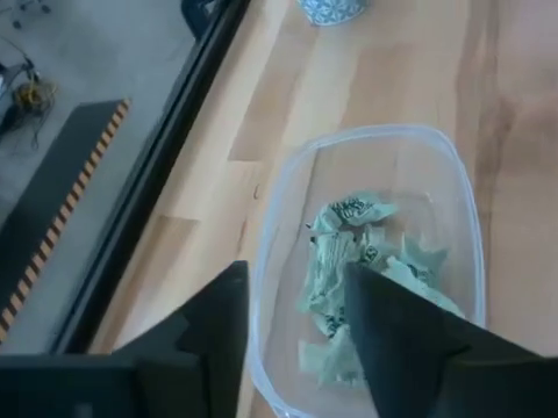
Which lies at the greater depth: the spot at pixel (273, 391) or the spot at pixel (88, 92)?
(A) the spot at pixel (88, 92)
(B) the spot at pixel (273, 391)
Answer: (A) the spot at pixel (88, 92)
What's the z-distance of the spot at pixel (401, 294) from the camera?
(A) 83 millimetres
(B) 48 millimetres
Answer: (A) 83 millimetres
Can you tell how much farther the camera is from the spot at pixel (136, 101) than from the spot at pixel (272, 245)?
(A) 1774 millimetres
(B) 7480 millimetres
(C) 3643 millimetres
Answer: (A) 1774 millimetres
